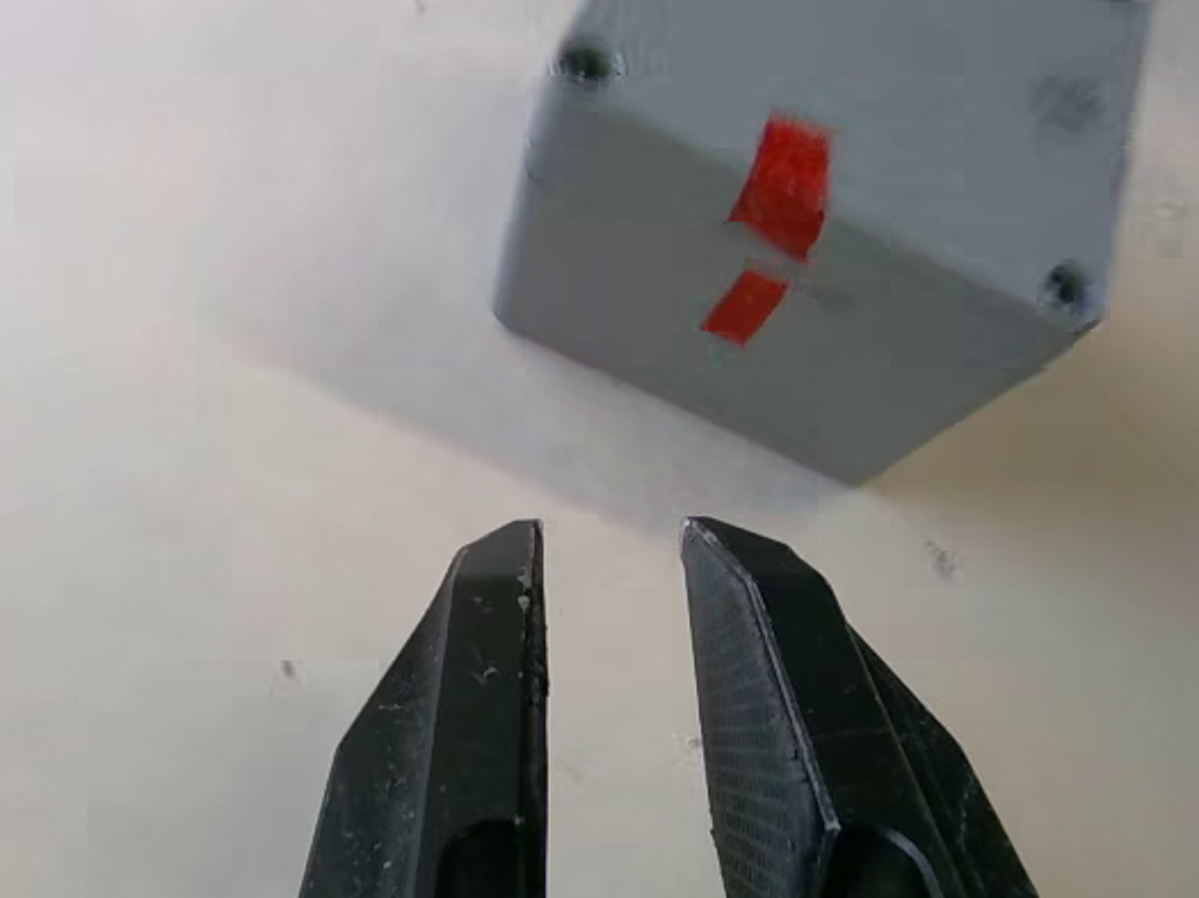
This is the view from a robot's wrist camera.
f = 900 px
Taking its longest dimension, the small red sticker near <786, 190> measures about 1.5 cm.
